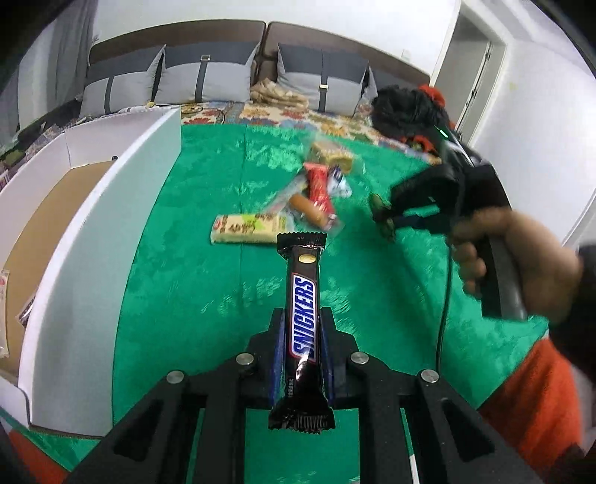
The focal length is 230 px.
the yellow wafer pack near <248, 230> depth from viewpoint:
248 millimetres
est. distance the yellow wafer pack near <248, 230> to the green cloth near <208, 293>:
82 millimetres
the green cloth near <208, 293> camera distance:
208 millimetres
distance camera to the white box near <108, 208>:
145 millimetres
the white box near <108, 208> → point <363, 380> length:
220 millimetres
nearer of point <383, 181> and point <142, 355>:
point <142, 355>
